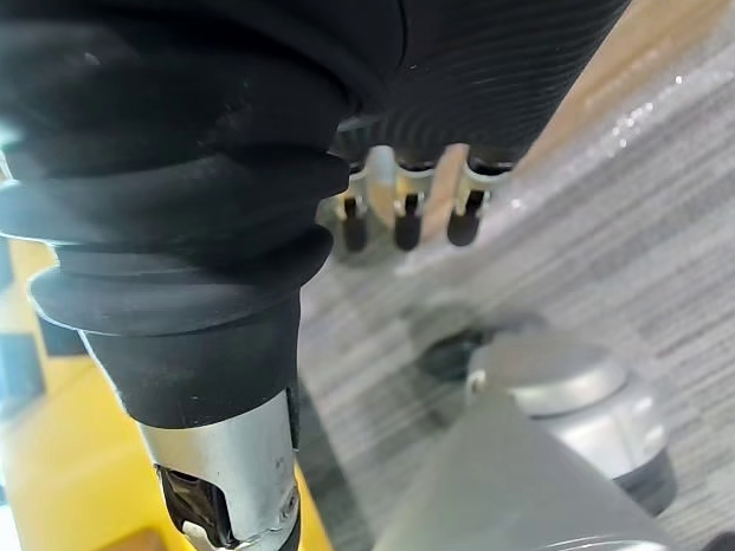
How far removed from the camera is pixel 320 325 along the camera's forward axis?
637 mm

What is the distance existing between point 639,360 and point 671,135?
30.6cm

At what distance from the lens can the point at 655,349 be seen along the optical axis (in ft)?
1.577

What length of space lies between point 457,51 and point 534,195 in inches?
20.96

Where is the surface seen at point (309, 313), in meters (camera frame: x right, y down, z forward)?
(-0.106, 0.071, 0.646)

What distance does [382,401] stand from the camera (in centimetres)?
59.0

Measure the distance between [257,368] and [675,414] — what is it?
60.5 cm

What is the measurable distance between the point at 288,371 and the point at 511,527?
136 mm

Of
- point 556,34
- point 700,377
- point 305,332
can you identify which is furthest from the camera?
point 305,332

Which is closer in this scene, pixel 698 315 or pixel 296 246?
pixel 296 246

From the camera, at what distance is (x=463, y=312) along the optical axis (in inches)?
21.99

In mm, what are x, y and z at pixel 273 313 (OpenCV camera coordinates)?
(-18, 8, 69)

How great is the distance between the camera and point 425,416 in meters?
0.565

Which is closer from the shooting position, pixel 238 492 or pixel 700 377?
pixel 238 492

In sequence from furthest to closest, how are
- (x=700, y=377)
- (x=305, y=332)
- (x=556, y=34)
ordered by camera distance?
1. (x=305, y=332)
2. (x=700, y=377)
3. (x=556, y=34)

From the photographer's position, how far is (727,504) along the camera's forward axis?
1.428ft

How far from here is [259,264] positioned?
61 mm

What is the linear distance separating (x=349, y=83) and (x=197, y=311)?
0.152 feet

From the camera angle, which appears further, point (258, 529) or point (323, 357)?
point (323, 357)

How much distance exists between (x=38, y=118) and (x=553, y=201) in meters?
0.586

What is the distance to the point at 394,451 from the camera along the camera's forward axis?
1.893 ft

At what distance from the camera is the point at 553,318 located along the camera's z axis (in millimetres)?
519

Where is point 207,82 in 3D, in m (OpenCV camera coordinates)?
(-0.020, -0.024, 0.044)
